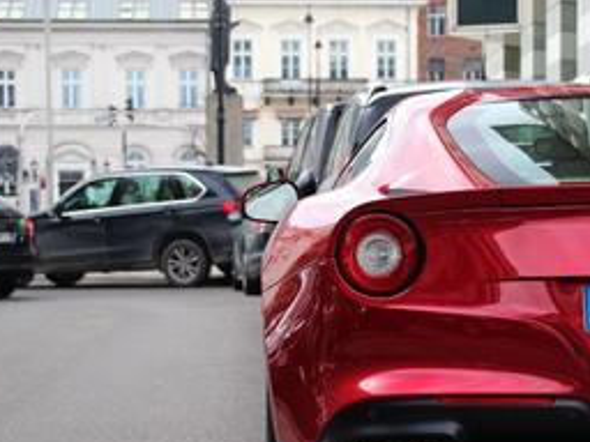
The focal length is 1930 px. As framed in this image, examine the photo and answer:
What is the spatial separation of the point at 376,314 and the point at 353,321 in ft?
0.21

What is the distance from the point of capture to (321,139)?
888cm

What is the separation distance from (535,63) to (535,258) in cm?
3628

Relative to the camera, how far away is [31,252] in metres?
26.8

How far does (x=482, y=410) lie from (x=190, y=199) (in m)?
24.6

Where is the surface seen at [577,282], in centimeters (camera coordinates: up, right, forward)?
(-15, 69, 470)

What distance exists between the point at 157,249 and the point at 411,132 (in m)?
23.7

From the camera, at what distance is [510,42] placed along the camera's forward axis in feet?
153

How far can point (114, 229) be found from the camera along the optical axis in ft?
96.2

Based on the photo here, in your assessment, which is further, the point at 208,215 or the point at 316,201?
the point at 208,215

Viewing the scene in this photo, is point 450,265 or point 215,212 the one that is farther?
point 215,212

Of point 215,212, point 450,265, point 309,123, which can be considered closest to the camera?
point 450,265

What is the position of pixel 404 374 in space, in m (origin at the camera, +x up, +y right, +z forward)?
(-0.38, 0.27, 4.74)

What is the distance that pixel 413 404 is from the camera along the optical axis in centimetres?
469

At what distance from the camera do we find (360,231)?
4876mm

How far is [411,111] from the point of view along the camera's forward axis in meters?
5.69

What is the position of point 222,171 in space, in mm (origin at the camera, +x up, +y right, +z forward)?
(745, -1090, 29037)

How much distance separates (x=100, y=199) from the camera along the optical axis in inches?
1169

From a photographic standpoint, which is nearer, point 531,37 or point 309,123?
point 309,123

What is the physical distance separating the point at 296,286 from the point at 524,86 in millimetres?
1385

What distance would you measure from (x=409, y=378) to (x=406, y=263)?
0.97 feet

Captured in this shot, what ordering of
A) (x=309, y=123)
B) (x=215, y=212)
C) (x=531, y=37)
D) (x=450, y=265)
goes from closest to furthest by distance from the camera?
(x=450, y=265) → (x=309, y=123) → (x=215, y=212) → (x=531, y=37)

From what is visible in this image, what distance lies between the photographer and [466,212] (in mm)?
4800
